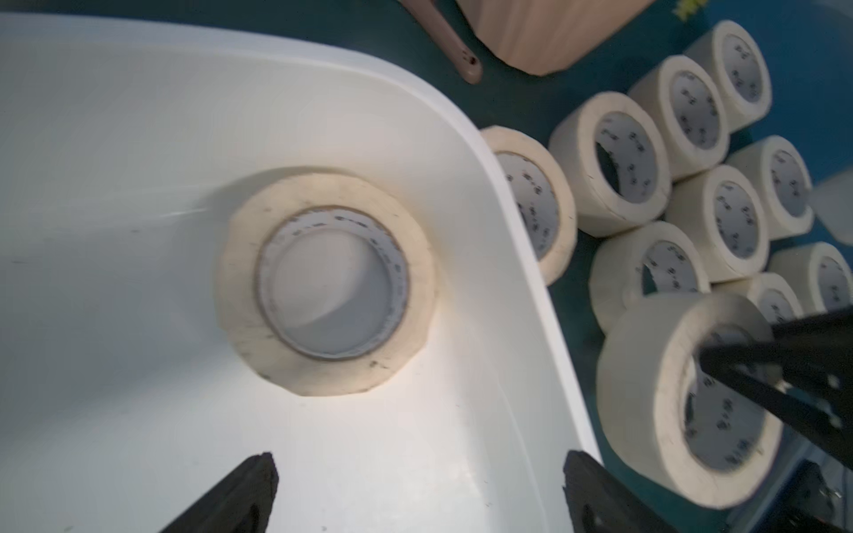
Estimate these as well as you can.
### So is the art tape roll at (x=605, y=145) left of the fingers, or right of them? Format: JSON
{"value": "right"}

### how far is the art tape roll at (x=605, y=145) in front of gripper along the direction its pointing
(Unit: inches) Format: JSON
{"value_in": 10.1}

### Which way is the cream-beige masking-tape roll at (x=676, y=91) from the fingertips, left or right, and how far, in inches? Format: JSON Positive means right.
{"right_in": 10.5}

